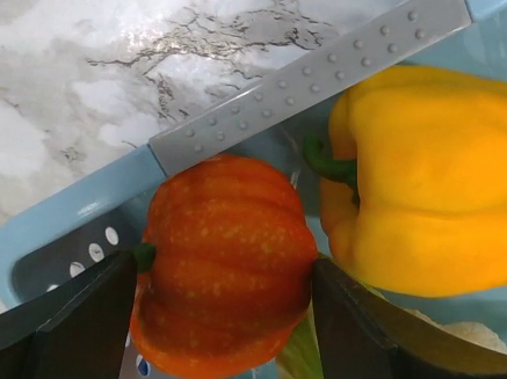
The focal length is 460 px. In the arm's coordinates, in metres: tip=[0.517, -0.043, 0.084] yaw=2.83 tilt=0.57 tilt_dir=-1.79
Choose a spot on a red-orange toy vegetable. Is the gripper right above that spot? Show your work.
Red-orange toy vegetable: at (222, 296)
Spot straight below the gripper: (220, 269)
Offset right in the picture ≈ 0.002 m
Offset up in the picture ≈ 0.000 m
Picture right, in the arm's axes = (cos(yaw), sin(yaw)) = (cos(2.83), sin(2.83)) = (-0.952, 0.307)
Picture up, in the arm's axes = (-sin(yaw), cos(yaw)) = (-0.307, -0.952)
Move = offset right · picture right + offset up · picture up = 0.002 · (-0.952, 0.307) + 0.000 · (-0.307, -0.952) = (-0.002, 0.001) m
Target = tip + move = (0.517, -0.043) + (-0.002, 0.001) = (0.515, -0.042) m
Distance to move = √((-0.002)² + 0.001²) = 0.002 m
Lined up (within 0.02 m)? 0.002 < 0.02, so yes
